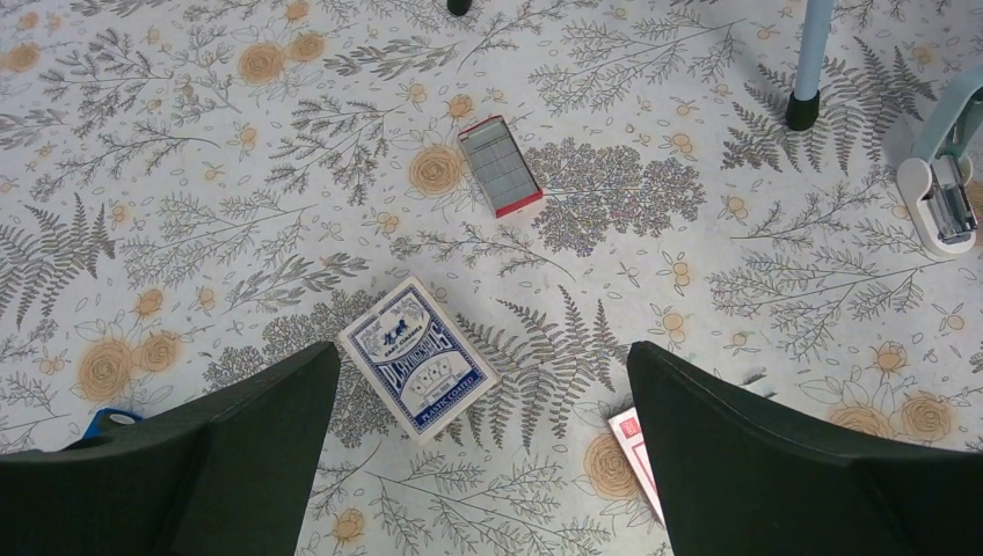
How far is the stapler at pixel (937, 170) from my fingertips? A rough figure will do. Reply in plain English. The fingertips are 34 cm from the stapler at pixel (937, 170).
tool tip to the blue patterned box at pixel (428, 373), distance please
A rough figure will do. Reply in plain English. About 17 cm straight-line.
